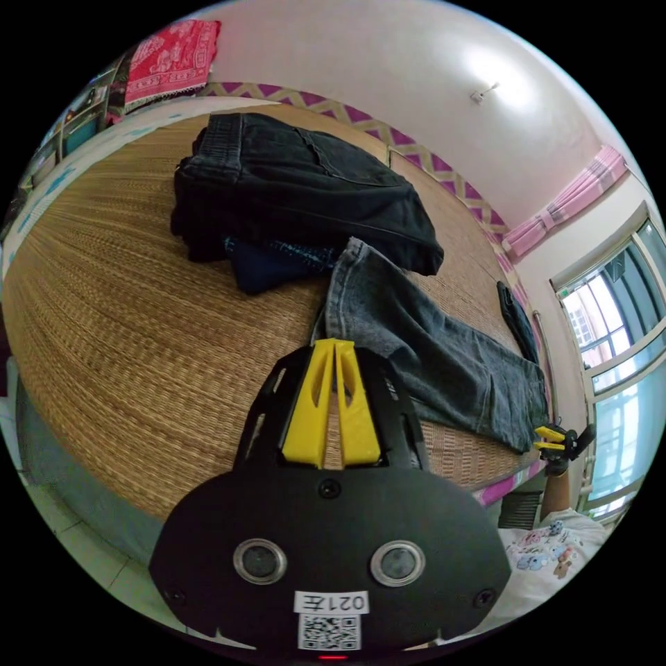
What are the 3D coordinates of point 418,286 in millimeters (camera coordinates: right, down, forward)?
(193, -122, 435)

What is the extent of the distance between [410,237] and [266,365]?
12.59 inches

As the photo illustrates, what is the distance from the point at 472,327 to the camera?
0.484 meters

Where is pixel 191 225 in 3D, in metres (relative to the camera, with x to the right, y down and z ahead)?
(-0.183, -0.139, 0.180)

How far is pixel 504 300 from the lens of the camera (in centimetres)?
73.1

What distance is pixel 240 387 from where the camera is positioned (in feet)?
0.646

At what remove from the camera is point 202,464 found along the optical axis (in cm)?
14.7

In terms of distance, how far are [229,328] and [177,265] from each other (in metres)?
0.132

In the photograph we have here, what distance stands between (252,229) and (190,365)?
17.5 centimetres

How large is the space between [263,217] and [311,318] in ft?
0.478

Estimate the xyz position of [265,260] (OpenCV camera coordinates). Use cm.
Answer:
(-9.4, -9.9, 23.1)

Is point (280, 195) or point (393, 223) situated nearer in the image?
point (280, 195)

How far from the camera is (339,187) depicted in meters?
0.217

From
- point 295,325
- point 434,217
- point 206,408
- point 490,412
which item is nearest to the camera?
point 206,408

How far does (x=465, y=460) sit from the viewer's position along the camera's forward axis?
317mm

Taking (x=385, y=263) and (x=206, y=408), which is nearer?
(x=206, y=408)

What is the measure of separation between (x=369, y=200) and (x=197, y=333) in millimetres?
301

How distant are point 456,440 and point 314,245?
443mm

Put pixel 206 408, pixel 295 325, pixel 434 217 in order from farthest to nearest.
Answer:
pixel 434 217 > pixel 295 325 > pixel 206 408

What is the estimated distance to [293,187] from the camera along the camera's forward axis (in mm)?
177

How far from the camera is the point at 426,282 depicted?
0.461 m

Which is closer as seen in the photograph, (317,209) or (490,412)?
(317,209)

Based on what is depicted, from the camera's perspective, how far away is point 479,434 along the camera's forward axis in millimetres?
363
